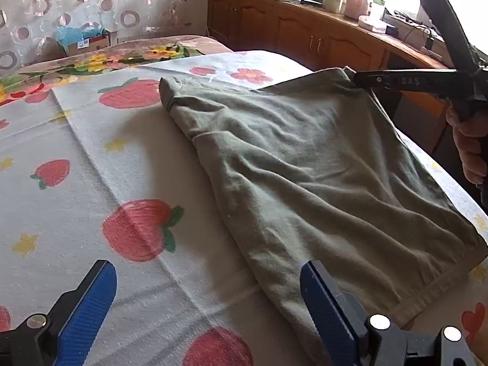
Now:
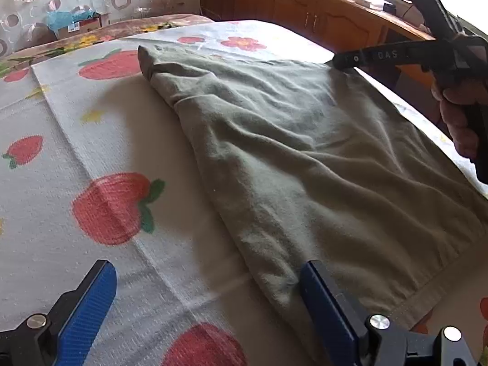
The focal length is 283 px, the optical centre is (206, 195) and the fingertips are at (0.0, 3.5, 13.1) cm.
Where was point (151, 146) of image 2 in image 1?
[172, 176]
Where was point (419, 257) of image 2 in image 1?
[403, 274]
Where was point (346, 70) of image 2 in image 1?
[352, 96]
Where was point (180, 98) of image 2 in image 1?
[198, 133]
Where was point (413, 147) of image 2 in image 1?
[405, 175]
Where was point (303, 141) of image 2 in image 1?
[305, 174]
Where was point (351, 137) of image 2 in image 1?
[349, 168]
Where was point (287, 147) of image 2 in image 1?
[289, 182]
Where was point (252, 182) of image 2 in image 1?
[260, 210]
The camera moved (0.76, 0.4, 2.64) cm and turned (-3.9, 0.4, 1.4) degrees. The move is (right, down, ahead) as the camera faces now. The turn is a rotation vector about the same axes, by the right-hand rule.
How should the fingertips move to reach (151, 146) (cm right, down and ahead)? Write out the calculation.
Match in image 1: (172, 176)
Lens distortion: small
With the camera's turn undone = (172, 176) rotated by (3.9, -0.4, -1.4) degrees = (169, 157)
Shift in x = 169 - 151 = 18 px
Pixels from centre = 169 - 206 = -37 px
Depth = (focal length * move right - pixels from centre * move ahead) / shift = (283 * 0.76 - (-37) * 2.64) / 18 = (215.08 - (-97.68)) / 18 = 312.76 / 18 = 17.4 cm
Right of the camera = (x - centre x) * depth / focal length = (151 - 206) * 17.4 / 283 = -3.4 cm
Down from the camera = (y - centre y) * depth / focal length = (146 - 195) * 17.4 / 283 = -3.0 cm
Offset = (right, down, depth) - fingertips = (-3.4, -3.0, 17.4) - (0.0, 3.5, 13.1) = (-3.4, -6.5, 4.3) cm
Is that point where the fingertips would close? no
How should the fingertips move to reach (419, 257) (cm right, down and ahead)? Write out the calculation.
Match in image 1: (403, 274)
Lens distortion: too large to triangulate
Depth ≈ 12.3 cm
Right of the camera ≈ 12.0 cm
Down from the camera ≈ 3.5 cm
Offset = (right, down, depth) - fingertips = (12.0, 3.5, 12.3) - (0.0, 3.5, 13.1) = (12.0, 0.0, -0.8) cm
Is that point where the fingertips would close? no
